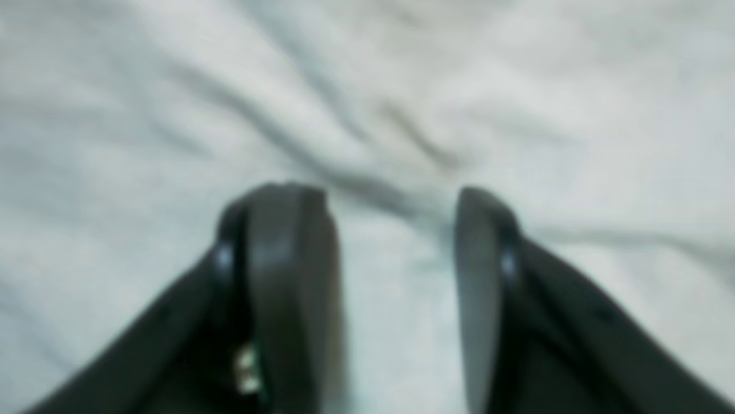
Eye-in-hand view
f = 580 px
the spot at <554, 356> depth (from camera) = 81 mm.
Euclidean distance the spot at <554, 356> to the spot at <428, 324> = 47 mm.
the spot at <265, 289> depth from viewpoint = 90 mm.
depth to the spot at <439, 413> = 126 mm.
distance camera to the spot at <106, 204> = 133 mm.
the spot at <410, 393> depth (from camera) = 126 mm.
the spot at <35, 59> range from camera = 132 mm.
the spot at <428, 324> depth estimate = 126 mm.
